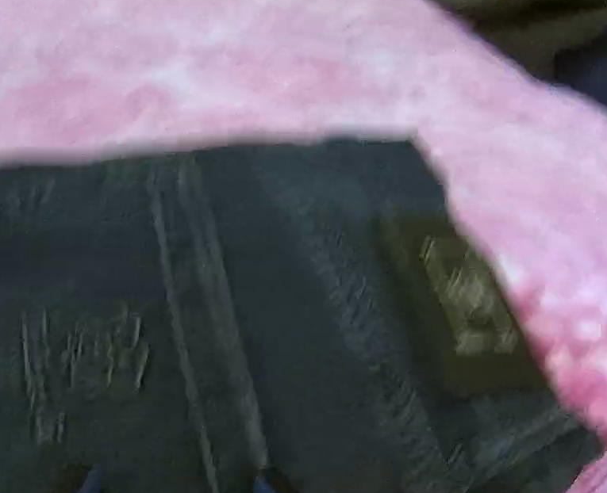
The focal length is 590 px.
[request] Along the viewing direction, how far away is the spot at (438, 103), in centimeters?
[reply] 39.2 cm from the camera.
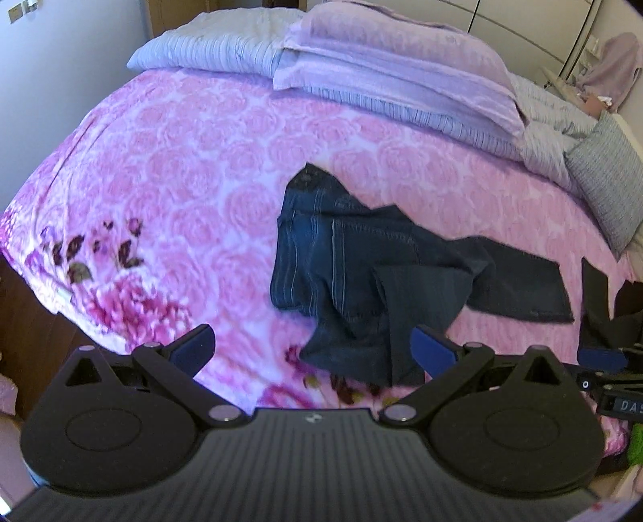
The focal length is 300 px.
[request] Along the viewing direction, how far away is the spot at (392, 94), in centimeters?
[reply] 72.8 cm from the camera.
